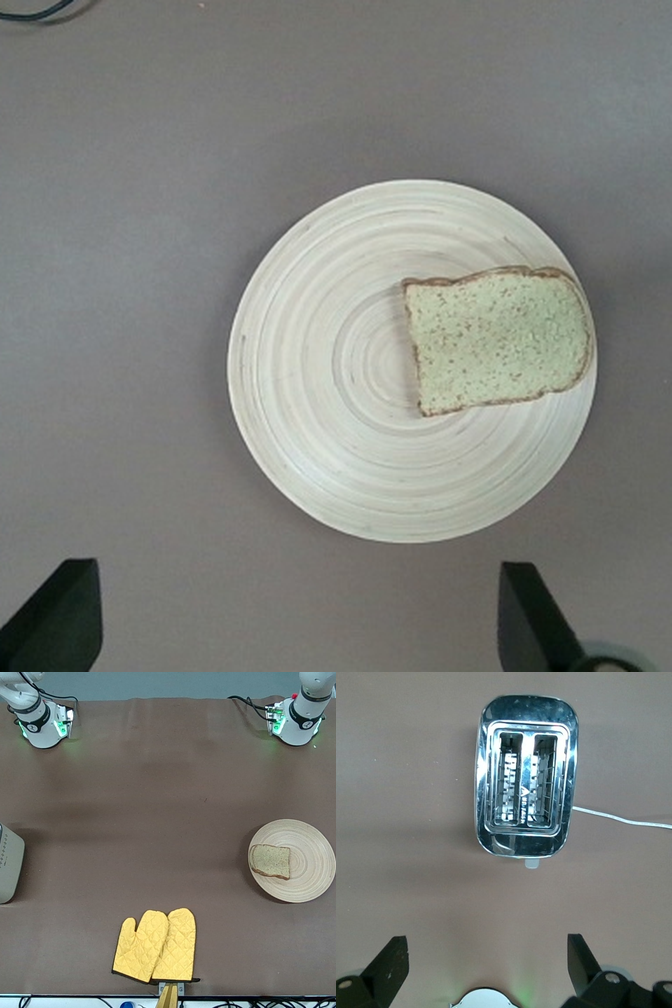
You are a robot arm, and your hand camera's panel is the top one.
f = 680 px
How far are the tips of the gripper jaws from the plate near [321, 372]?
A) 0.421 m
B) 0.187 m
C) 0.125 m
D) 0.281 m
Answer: A) 0.421 m
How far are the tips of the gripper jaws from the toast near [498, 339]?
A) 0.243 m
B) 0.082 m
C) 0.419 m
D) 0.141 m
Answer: C) 0.419 m
